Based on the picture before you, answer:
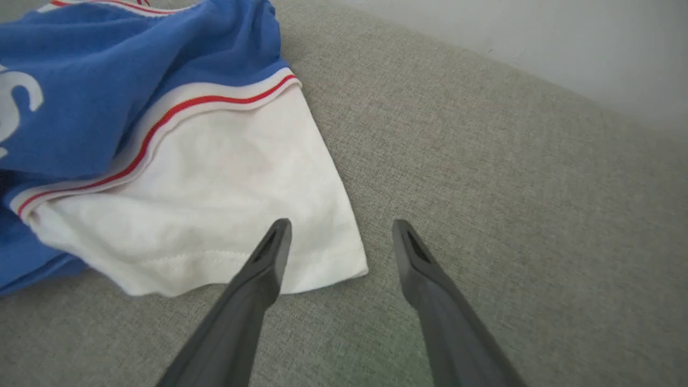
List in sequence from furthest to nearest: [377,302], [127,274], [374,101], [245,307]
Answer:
[374,101], [377,302], [127,274], [245,307]

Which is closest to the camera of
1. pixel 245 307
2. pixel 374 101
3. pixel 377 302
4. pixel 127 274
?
pixel 245 307

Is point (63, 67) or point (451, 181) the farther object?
point (451, 181)

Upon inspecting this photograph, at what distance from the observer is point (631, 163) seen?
0.177 m

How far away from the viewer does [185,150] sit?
0.134 metres

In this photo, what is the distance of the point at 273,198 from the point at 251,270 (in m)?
0.062

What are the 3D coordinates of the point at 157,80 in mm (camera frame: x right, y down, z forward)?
(-90, -55, 127)

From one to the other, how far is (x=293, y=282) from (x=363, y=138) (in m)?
0.095

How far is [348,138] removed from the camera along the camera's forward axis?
0.167m

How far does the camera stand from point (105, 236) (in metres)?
0.104

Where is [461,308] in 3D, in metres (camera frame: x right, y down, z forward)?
(0.031, 0.030, 0.069)

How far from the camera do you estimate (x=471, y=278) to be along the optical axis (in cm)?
13.4

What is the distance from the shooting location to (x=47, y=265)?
0.353ft

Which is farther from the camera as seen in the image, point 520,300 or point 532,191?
point 532,191

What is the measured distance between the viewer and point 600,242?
0.147m

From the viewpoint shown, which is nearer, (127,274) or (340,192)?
(127,274)

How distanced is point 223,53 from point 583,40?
0.333m

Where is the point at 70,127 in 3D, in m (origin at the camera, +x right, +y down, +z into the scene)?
(-0.110, -0.027, 0.103)

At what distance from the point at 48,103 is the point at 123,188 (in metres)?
0.044

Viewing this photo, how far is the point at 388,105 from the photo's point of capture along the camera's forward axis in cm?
18.2

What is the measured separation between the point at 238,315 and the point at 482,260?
123 mm

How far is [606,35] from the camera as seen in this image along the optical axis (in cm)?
23.7

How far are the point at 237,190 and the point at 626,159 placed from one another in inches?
10.25
